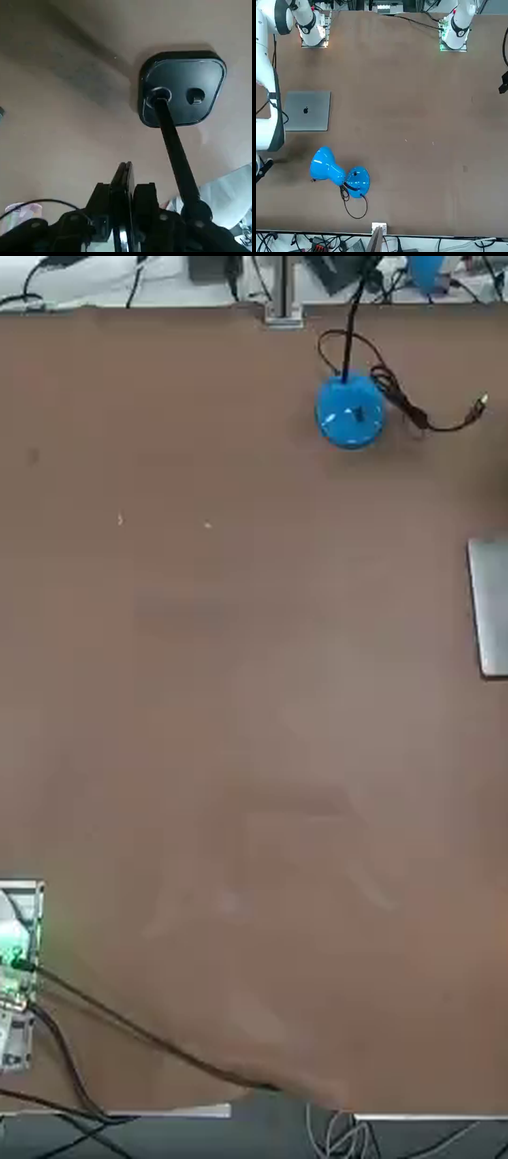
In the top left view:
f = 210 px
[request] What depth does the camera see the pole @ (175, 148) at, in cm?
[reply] 23.4 cm
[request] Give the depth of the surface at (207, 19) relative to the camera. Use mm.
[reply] 239 mm
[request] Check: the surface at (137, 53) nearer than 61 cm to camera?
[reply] yep
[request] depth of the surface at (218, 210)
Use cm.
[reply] 66.1 cm
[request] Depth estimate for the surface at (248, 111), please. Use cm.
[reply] 38.0 cm
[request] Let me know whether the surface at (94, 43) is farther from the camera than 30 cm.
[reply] nope
